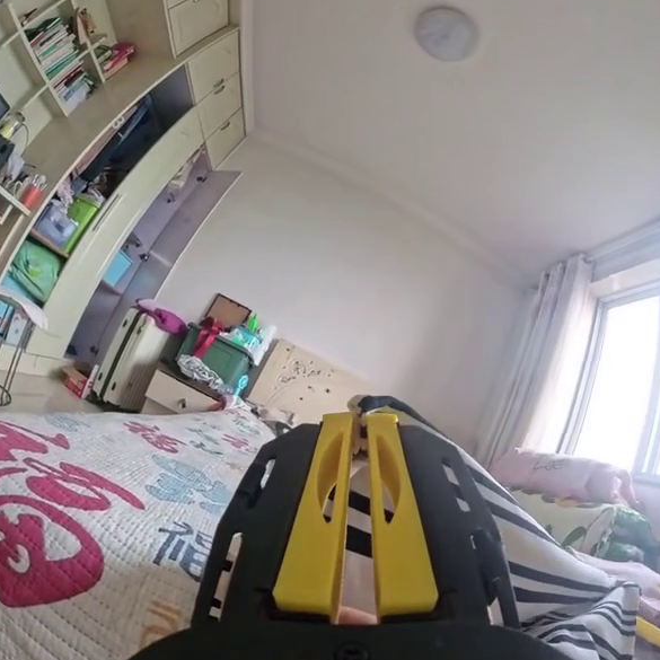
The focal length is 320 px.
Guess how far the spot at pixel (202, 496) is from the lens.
Around 54 cm

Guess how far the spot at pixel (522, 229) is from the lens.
Around 348 cm

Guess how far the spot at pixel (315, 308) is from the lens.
Around 357 cm

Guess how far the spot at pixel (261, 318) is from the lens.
Around 345 cm

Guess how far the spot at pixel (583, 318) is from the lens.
Around 286 cm

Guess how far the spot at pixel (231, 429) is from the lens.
Around 149 cm

